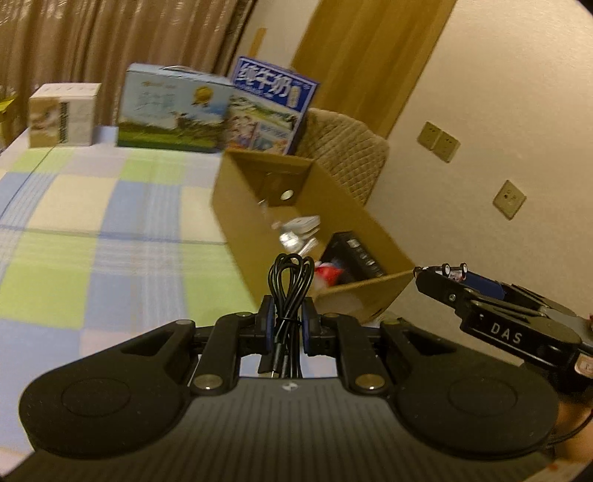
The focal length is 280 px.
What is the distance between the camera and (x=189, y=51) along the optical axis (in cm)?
116.9

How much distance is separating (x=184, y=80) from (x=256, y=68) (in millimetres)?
193

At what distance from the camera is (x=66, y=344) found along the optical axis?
0.224 metres

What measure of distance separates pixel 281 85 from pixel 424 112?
1.862 feet

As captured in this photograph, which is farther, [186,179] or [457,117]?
[457,117]

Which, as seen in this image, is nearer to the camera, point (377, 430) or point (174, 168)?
point (377, 430)

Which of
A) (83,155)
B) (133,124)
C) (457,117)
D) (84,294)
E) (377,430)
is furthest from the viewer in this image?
(457,117)

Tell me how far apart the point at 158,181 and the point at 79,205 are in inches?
7.26

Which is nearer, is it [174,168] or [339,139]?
[174,168]

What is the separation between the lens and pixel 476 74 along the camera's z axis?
2.132 ft

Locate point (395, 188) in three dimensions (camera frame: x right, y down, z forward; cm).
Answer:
(40.4, -18.2, 99.2)

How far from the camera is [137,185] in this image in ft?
1.628

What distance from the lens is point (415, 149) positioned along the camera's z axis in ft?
2.974

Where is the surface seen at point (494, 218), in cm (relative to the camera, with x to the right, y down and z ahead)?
(60.4, -5.0, 64.9)

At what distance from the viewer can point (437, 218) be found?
0.833 meters

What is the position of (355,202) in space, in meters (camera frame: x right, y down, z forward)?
(0.120, -0.061, 0.495)

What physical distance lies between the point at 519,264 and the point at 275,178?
2.307 ft

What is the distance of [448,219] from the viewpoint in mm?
796

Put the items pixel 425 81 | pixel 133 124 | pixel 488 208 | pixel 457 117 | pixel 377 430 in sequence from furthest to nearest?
pixel 425 81 > pixel 457 117 > pixel 488 208 > pixel 133 124 > pixel 377 430

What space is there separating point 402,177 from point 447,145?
0.221 m

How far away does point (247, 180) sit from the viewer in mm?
538

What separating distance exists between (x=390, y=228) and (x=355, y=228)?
1.894 feet

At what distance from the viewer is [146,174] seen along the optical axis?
535mm
